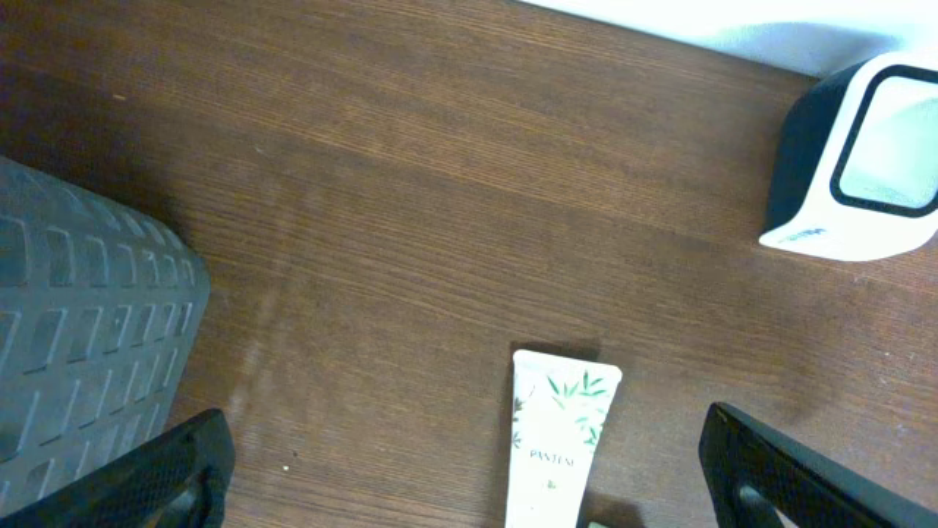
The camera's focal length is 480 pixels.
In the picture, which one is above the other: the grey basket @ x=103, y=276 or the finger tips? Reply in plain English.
The grey basket @ x=103, y=276 appears above the finger tips in the picture.
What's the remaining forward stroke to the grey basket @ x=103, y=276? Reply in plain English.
Something like 12.0 cm.
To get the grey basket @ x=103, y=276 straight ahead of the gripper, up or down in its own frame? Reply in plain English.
It's down in the gripper's frame.
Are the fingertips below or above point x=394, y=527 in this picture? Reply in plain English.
The fingertips appear above point x=394, y=527 in the picture.
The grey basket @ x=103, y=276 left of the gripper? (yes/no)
yes
